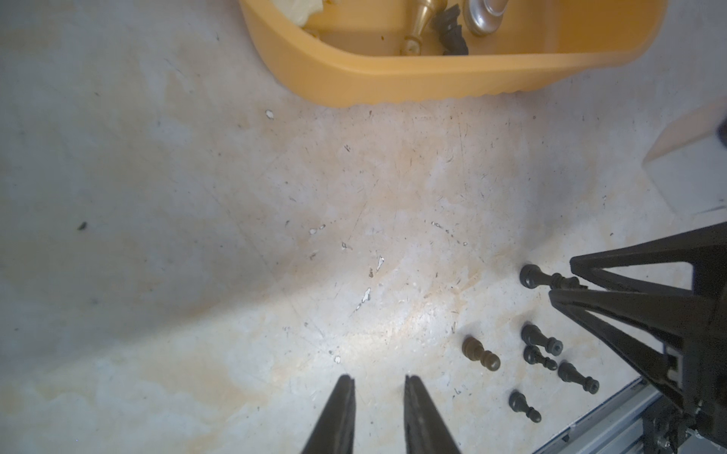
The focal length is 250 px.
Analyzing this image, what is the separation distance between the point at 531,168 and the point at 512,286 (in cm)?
9.2

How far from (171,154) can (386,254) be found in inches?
5.02

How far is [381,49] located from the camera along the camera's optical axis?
15.4 cm

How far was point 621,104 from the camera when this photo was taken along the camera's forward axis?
242 millimetres

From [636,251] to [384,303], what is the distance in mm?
151

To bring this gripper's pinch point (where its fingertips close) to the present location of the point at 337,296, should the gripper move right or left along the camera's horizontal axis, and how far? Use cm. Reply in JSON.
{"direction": "left", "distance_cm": 2.0}

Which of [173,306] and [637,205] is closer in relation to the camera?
[173,306]

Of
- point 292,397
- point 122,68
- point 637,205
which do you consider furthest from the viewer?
point 637,205

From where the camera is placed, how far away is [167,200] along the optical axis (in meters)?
0.125

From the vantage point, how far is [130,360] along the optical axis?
0.411 feet

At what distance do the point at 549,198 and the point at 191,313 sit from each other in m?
0.270

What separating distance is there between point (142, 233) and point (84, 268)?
0.026m

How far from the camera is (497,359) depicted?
177 millimetres

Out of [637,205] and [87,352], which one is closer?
[87,352]

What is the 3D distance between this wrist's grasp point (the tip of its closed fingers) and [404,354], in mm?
92

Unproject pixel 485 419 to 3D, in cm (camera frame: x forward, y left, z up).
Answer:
(21.2, -9.7, -14.3)

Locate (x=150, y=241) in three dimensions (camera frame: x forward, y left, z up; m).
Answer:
(0.125, 0.107, -0.002)

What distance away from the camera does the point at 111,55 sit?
0.114 meters

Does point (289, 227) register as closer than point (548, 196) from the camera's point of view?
Yes

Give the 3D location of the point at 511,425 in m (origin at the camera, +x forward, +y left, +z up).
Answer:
(0.224, -0.125, -0.156)

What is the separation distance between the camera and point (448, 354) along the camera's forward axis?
193mm

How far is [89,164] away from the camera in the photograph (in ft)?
0.376

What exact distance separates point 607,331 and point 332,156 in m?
0.190

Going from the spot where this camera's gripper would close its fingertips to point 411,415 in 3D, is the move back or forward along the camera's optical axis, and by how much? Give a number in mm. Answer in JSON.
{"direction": "back", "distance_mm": 21}

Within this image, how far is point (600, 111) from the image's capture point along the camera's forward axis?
0.232 m

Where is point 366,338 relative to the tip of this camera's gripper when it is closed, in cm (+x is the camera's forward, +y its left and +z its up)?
(7.3, 0.2, -1.3)

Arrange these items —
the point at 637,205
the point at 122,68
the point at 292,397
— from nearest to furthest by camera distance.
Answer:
the point at 122,68 < the point at 292,397 < the point at 637,205
